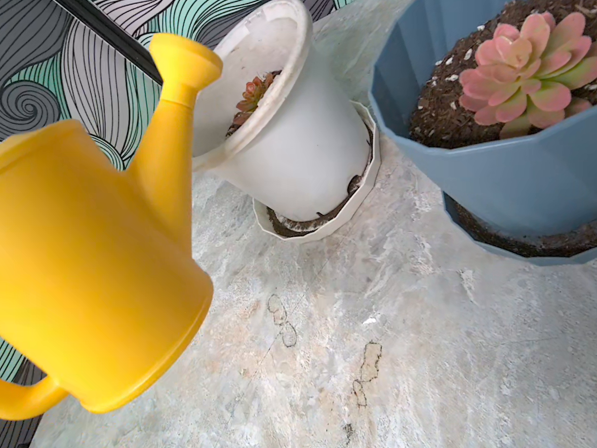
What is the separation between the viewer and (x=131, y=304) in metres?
0.168

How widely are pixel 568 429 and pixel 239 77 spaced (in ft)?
1.092

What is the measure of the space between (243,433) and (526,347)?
24.8 cm

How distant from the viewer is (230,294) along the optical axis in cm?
39.2

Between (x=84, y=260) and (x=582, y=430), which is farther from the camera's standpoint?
(x=582, y=430)

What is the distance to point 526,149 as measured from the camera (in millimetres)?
140

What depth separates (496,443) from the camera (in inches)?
8.39

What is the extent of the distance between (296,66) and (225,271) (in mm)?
246

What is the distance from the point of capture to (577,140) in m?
0.138

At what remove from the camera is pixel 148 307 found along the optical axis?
0.564 feet

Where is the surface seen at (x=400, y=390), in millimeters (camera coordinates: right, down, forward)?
(73, 112, 254)

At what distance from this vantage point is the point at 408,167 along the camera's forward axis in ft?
0.997

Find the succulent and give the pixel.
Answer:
(256, 92)

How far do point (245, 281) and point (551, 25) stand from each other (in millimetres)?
317

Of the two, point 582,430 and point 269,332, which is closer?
point 582,430

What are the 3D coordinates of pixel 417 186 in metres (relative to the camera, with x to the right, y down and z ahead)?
(0.099, -0.029, 0.292)

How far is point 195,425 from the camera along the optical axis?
14.50 inches

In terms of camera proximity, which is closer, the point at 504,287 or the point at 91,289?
the point at 91,289
